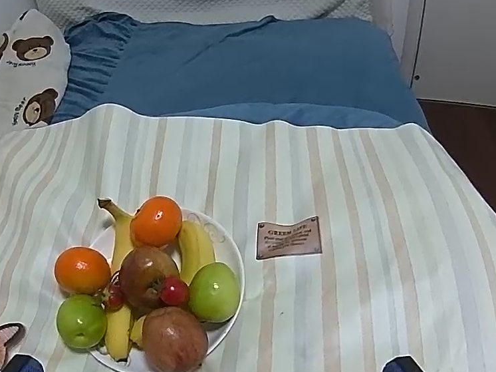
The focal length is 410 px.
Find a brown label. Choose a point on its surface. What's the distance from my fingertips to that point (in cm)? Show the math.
Where the fingertips would meet: pixel (213, 361), depth ~ 12.9 cm
Brown label: pixel (287, 237), depth ~ 49.0 cm
Forward = object depth - fingertip depth = 49.0 - 12.9 = 36.1 cm
Right of the fingertips ~ 9.2 cm
Down from the fingertips ~ -4.9 cm
Total distance = sqrt(forward**2 + right**2 + down**2) = sqrt(36.1**2 + 9.2**2 + (-4.9)**2) = 37.6 cm
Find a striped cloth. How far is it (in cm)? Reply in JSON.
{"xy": [381, 295], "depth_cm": 41.5}
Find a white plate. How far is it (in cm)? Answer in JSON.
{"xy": [223, 238], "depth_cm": 50.1}
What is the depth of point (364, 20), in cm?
155.9
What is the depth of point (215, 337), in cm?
43.7
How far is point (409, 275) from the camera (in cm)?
41.4
